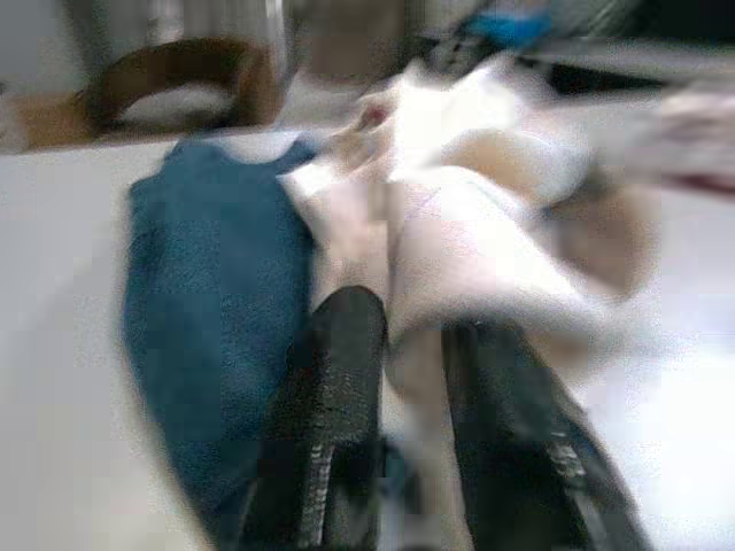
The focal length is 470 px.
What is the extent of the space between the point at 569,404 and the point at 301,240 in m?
0.177

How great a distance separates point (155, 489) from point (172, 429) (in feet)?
0.122

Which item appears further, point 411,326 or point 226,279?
point 226,279

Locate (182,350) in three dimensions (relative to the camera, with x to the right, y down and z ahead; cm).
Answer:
(-7.0, 2.7, 17.0)

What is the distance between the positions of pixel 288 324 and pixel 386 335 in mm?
105

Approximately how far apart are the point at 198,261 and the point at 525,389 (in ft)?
0.521

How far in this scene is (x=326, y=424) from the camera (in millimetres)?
60

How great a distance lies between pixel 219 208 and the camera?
21.9cm

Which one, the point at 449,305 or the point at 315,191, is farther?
the point at 315,191

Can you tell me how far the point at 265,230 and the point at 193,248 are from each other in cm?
3.5

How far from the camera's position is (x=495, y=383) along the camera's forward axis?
66 millimetres

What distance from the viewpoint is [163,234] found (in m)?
0.206

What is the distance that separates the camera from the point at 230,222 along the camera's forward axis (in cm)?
21.2

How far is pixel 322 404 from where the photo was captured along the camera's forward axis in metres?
0.062

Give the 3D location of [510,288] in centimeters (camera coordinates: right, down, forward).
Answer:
(2.4, 0.2, 7.8)

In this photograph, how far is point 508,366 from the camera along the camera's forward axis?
68mm

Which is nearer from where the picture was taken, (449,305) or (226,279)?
(449,305)

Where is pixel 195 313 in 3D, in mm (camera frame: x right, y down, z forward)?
(-66, 14, 176)

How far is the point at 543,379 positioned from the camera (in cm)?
6.6

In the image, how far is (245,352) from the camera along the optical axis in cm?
16.4

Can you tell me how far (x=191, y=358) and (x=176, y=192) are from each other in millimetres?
99
